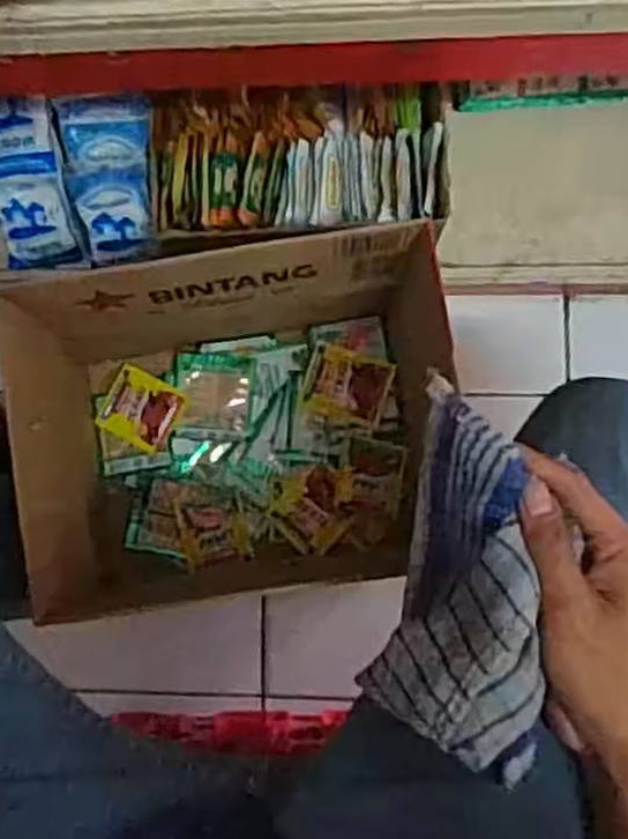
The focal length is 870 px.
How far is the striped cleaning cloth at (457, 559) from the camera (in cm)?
47.0
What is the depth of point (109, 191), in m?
0.796
